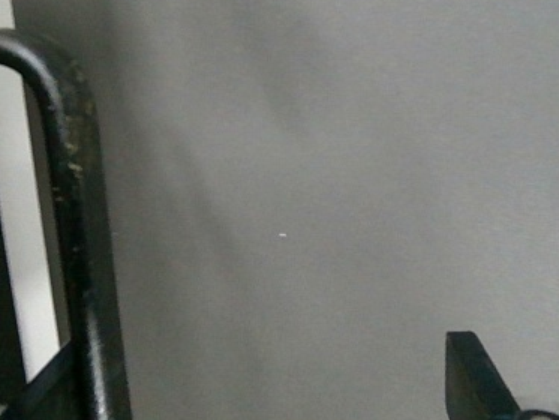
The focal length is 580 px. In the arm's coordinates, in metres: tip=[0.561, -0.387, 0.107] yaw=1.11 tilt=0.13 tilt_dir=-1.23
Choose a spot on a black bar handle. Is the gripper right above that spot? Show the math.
Black bar handle: pixel (77, 222)
Where the gripper would land: (315, 236)
Error right in the image: about -0.033 m
Error up in the image: about 0.056 m
Image right, in the arm's axes = (cos(yaw), sin(yaw)) = (cos(1.11), sin(1.11)) = (0.445, 0.896)
Image up, in the arm's axes = (-sin(yaw), cos(yaw)) = (-0.896, 0.445)
Move = error right * image right + error up * image up = -0.033 * (0.445, 0.896) + 0.056 * (-0.896, 0.445) = (-0.065, -0.005) m
New position = tip + move = (0.561, -0.387) + (-0.065, -0.005) = (0.496, -0.392) m
Length of the move = sqrt((-0.065)^2 + (-0.005)^2) = 0.065 m
Lined up (within 0.02 m)? 0.065 >= 0.02, so no
